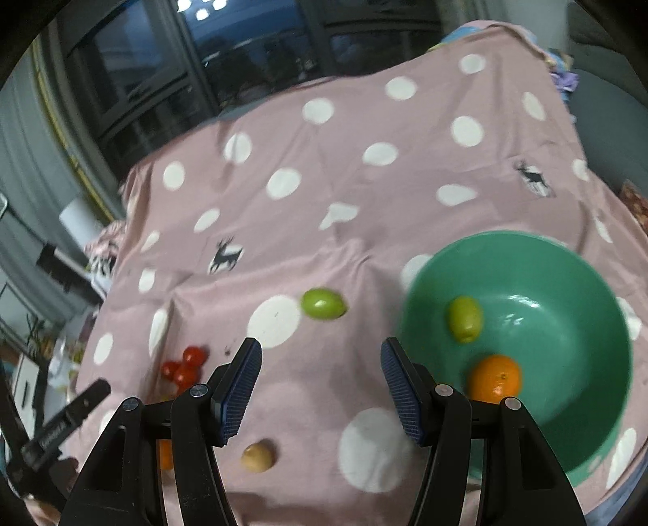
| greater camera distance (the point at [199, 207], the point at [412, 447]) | point at [199, 207] |
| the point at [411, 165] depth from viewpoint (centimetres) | 40.2 |
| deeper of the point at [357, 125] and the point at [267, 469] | point at [357, 125] |
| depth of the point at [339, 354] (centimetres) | 22.6 |
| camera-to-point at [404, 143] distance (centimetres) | 42.2 |
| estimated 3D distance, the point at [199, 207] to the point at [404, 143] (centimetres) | 47.6 |
